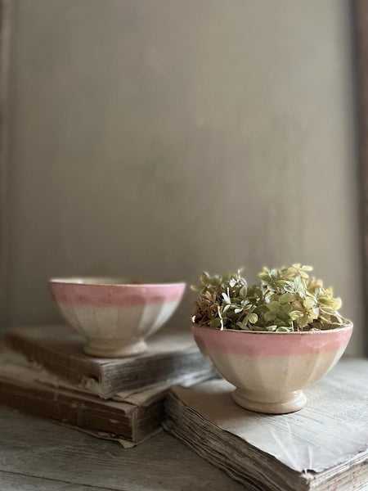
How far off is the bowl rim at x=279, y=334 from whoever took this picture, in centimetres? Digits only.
54.5
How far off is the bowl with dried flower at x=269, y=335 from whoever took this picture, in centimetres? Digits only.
54.5
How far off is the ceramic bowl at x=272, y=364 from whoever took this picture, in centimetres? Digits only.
55.0
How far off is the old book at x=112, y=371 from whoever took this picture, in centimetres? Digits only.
64.3
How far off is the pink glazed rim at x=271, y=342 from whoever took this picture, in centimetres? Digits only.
54.6
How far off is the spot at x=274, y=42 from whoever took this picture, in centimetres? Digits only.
81.0
